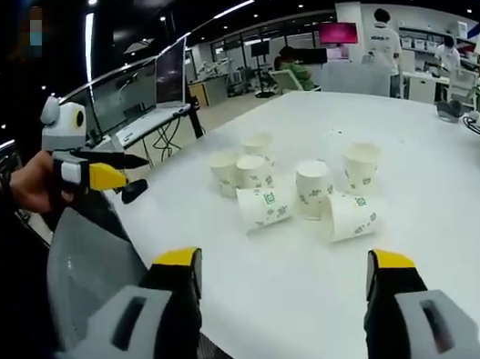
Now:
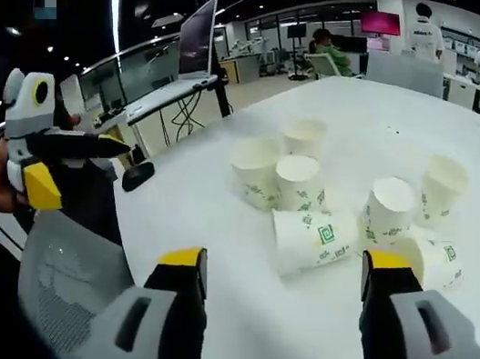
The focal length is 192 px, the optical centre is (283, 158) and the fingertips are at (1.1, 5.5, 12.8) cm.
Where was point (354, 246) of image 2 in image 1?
[293, 207]
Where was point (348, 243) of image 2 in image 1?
[286, 204]
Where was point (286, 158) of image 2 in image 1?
[243, 157]
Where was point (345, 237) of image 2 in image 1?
[284, 200]
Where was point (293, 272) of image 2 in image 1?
[253, 227]
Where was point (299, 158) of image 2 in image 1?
[252, 156]
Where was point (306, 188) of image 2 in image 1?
[256, 174]
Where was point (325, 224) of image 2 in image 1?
[268, 192]
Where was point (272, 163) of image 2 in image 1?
[235, 161]
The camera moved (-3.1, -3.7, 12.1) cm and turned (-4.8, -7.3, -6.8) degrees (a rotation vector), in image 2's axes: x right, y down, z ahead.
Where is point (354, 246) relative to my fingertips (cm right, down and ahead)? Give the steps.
Match in image 1: (293, 207)
Lens distortion: too large to triangulate
Depth by eye ≈ 18.0 cm
Right of the camera ≈ 7.7 cm
Down from the camera ≈ 9.5 cm
From the fingertips = (right, down, depth) - fingertips = (7.7, 9.5, 18.0) - (1.1, 5.5, 12.8) = (6.6, 4.0, 5.2) cm
If I closed now, would that point be between the fingertips? no
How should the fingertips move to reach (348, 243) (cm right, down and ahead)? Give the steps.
Match in image 1: (286, 204)
Lens distortion: too large to triangulate
Depth by eye ≈ 17.6 cm
Right of the camera ≈ 6.8 cm
Down from the camera ≈ 8.8 cm
From the fingertips = (right, down, depth) - fingertips = (6.8, 8.8, 17.6) - (1.1, 5.5, 12.8) = (5.7, 3.3, 4.8) cm
If I closed now, would that point be between the fingertips? no
